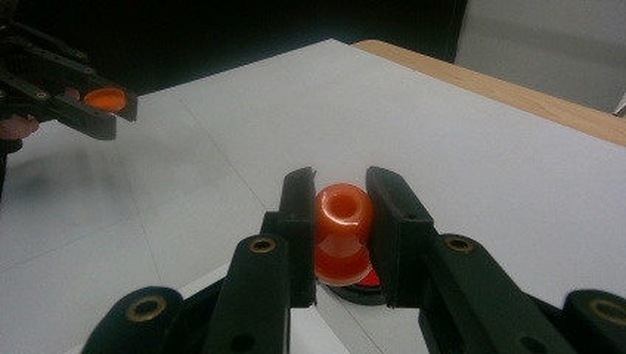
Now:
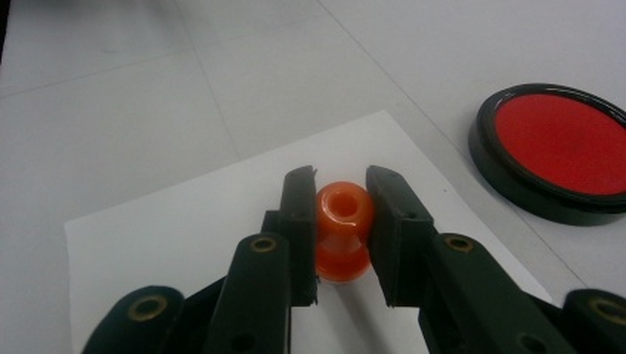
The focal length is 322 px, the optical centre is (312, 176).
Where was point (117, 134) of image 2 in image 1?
[78, 290]
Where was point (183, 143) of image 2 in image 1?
[126, 289]
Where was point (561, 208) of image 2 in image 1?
[358, 297]
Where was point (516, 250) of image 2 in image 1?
[337, 329]
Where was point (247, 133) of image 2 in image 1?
[170, 274]
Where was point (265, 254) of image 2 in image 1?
on the gripper
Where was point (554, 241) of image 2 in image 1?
[361, 318]
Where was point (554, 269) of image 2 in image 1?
[358, 337]
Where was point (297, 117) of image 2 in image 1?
[205, 256]
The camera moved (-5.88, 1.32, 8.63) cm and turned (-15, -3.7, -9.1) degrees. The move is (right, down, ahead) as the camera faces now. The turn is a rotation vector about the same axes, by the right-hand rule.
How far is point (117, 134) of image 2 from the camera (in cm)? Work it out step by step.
Match in image 1: (78, 290)
Lens distortion: small
Without the rotation = (78, 290) rotated by (15, 3.7, 9.1) degrees = (109, 166)
Disparity in y = 166 - 134 = 32 px
Pixels from centre = 166 - 176 = -10 px
Depth = (focal length * move down - pixels from centre * move ahead) / disparity = (322 * 1.32 - (-10) * 8.63) / 32 = (425.04 - (-86.3)) / 32 = 511.34 / 32 = 16.0 cm
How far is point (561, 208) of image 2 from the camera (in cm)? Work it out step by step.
Match in image 1: (358, 297)
Lens distortion: small
Without the rotation = (358, 297) rotated by (15, 3.7, 9.1) degrees = (364, 215)
Disparity in x = 364 - 561 = -197 px
Pixels from centre = 364 - 312 = 52 px
Depth = (focal length * move right - pixels from centre * move ahead) / disparity = (322 * (-5.88) - 52 * 8.63) / (-197) = (-1893.36 - 448.76) / (-197) = -2342.12 / (-197) = 11.9 cm
